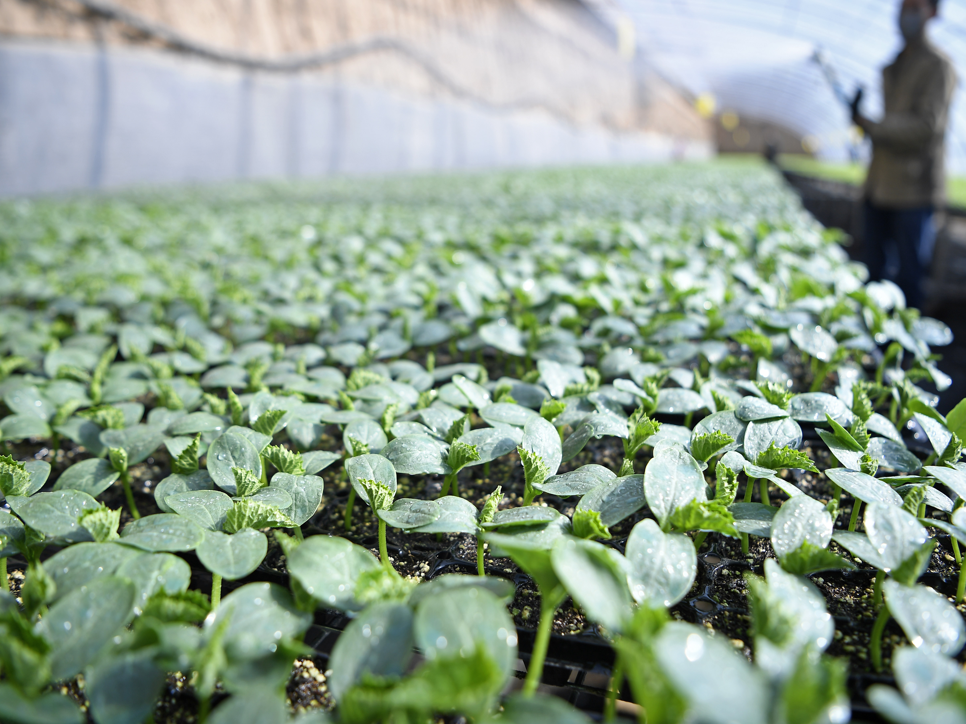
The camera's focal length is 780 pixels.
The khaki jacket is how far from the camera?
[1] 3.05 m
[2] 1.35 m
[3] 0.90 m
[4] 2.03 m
[1] 3.05 m
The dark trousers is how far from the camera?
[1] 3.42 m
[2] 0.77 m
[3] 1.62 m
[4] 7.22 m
[1] 3.42 m
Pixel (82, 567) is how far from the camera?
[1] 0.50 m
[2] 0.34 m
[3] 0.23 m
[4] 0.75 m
[4] 0.75 m
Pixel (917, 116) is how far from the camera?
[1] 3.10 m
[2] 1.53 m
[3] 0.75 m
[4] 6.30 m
[1] 3.10 m
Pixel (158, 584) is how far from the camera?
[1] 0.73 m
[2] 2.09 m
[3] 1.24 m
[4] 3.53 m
[1] 0.73 m
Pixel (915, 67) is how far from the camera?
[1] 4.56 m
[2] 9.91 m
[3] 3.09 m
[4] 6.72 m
[3] 3.09 m
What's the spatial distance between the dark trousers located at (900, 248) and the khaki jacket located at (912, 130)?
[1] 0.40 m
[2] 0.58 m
[2] 0.58 m
